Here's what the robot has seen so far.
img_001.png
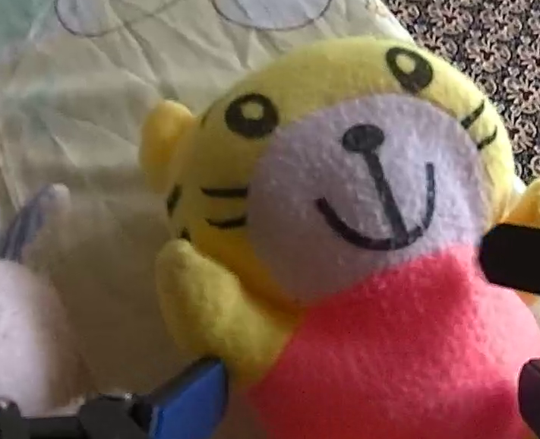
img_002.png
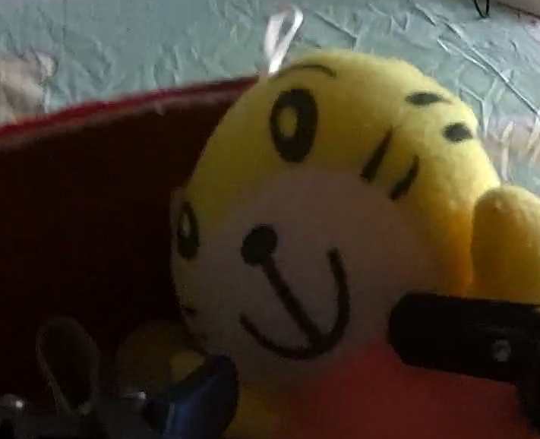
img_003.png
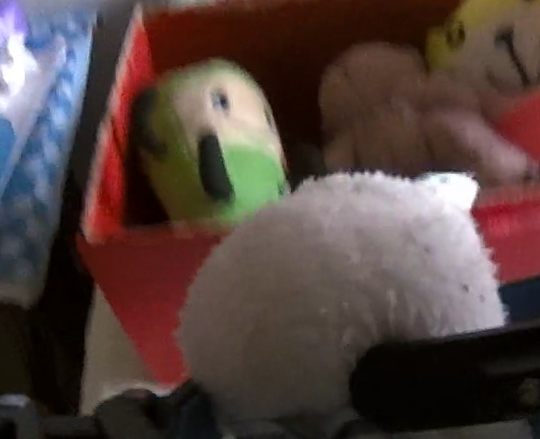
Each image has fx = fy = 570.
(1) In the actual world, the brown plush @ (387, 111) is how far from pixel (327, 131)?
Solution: 4.5 cm
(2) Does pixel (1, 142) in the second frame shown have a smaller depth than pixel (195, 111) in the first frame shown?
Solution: yes
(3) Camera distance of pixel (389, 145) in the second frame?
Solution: 13.4 cm
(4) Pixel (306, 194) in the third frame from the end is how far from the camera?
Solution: 15.2 cm
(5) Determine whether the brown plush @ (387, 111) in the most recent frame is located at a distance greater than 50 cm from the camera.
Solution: no
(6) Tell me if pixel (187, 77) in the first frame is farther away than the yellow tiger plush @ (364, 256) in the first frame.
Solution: yes
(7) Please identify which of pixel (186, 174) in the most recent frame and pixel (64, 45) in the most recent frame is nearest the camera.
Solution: pixel (186, 174) in the most recent frame
